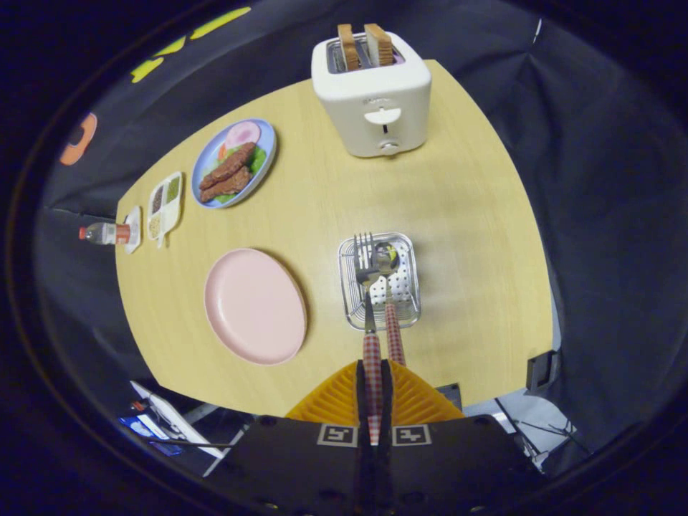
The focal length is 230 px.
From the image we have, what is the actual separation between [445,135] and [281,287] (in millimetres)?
377

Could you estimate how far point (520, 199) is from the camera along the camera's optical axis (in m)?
0.262

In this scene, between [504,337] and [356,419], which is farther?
[504,337]

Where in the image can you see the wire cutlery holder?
(378, 288)

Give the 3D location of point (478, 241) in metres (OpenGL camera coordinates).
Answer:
(0.181, 0.027, -0.276)

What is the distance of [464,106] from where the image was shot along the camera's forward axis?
0.926 feet

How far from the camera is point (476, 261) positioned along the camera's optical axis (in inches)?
10.83

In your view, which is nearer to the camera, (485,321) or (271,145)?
(485,321)

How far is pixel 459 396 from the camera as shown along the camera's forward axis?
0.829 feet

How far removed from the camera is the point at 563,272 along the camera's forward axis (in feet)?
0.821

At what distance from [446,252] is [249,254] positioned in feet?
0.952

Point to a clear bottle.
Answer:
[105, 233]

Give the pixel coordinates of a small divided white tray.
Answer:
[165, 204]

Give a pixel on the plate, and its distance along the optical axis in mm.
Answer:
(255, 306), 352 mm

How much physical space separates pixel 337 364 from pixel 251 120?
0.518 metres

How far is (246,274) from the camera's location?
356 mm

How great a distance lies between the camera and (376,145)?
27.3cm

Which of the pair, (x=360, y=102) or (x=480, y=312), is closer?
(x=360, y=102)

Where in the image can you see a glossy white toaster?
(372, 89)

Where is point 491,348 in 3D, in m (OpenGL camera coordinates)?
(0.207, -0.152, -0.257)

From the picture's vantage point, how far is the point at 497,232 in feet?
0.885

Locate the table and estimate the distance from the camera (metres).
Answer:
(463, 236), 0.283 metres

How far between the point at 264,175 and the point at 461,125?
1.154 feet
